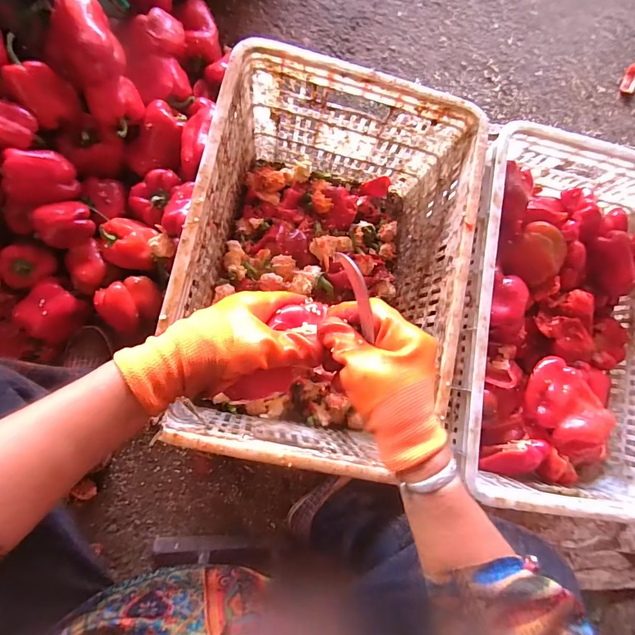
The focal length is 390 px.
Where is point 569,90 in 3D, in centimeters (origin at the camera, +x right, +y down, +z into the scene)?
(58.3, -52.5, 89.5)

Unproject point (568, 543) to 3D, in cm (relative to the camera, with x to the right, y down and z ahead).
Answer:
(49.5, 44.7, 76.3)

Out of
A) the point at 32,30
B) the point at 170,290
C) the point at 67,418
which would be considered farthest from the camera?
the point at 32,30

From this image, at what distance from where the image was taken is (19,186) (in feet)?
1.888

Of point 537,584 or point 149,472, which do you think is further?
point 149,472

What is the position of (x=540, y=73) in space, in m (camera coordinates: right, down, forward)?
(0.512, -0.560, 0.887)

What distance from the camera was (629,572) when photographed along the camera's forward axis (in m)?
0.781

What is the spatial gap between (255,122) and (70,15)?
0.282 meters

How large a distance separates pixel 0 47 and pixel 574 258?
0.898 m

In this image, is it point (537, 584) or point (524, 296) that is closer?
point (537, 584)

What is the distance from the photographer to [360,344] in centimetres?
31.4

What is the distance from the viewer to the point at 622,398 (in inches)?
25.50

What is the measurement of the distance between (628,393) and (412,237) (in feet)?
1.443

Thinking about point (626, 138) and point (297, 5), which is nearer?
point (297, 5)

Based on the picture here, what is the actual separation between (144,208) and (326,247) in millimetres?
315

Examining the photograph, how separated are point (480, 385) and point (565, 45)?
0.894 meters

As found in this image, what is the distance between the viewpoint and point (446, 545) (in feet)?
0.919

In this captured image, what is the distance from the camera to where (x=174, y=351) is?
290 millimetres

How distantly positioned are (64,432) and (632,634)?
1.112 meters

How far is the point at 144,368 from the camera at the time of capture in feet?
0.918

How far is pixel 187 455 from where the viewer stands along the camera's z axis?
2.290ft

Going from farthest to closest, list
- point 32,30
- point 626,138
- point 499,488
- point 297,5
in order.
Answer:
point 626,138 → point 297,5 → point 32,30 → point 499,488

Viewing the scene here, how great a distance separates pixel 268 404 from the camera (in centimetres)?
65.2
